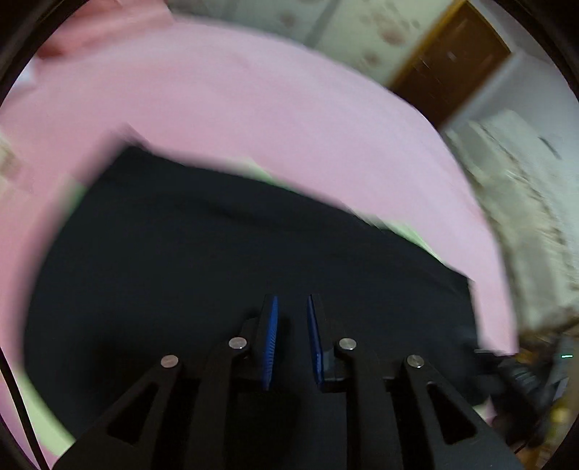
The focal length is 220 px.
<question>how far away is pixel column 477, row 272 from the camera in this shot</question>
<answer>Looks like 372 millimetres.</answer>
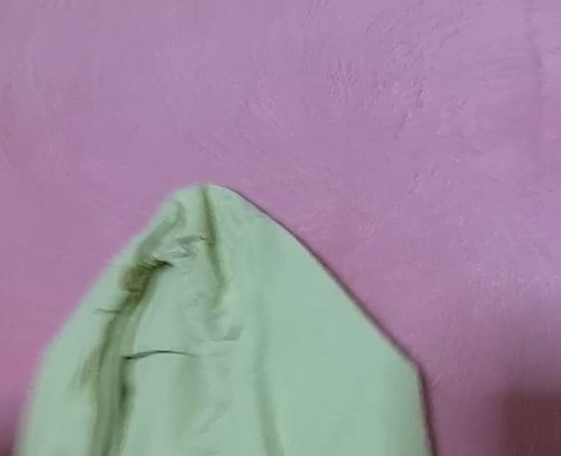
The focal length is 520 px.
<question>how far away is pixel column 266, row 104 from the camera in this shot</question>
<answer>Looks like 237 millimetres.</answer>
